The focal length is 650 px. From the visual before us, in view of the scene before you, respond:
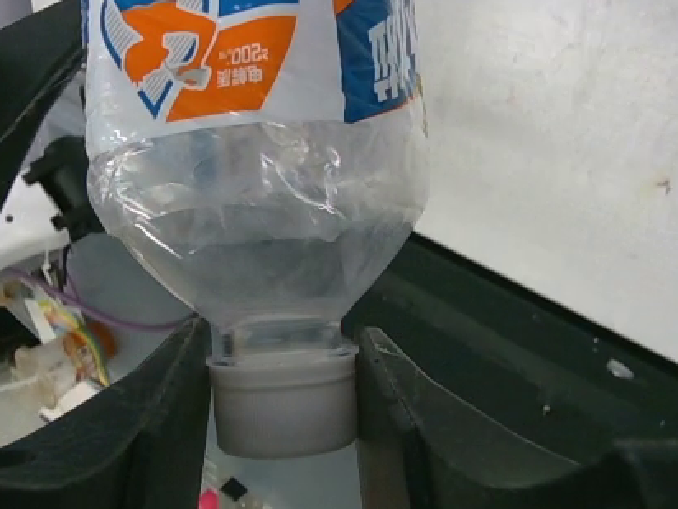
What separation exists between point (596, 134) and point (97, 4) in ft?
1.090

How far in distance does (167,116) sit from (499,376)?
445 millimetres

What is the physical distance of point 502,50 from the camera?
40.1cm

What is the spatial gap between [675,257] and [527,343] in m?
0.127

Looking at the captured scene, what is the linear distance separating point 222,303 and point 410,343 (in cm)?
45.2

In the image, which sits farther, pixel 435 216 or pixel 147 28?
pixel 435 216

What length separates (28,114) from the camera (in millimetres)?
195

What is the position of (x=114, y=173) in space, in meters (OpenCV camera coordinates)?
(-0.041, -0.015, 0.116)

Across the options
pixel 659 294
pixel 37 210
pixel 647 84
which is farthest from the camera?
pixel 37 210

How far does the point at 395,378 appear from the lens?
106 mm

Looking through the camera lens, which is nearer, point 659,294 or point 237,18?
point 237,18

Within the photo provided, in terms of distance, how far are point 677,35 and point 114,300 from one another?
2.425ft

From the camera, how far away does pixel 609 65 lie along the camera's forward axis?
36.6cm

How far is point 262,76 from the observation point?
112mm

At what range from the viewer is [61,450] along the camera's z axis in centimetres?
7.1

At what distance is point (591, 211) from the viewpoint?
1.344 ft

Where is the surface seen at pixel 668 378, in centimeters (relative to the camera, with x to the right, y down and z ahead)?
(20.9, 7.9, 42.5)

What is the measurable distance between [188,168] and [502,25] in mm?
332

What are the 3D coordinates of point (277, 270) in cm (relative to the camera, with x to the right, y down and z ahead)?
(-1.1, 0.3, 11.9)

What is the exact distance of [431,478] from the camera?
0.227 feet

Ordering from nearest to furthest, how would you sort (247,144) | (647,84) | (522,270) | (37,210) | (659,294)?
(247,144)
(647,84)
(659,294)
(522,270)
(37,210)

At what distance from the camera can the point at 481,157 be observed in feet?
1.451
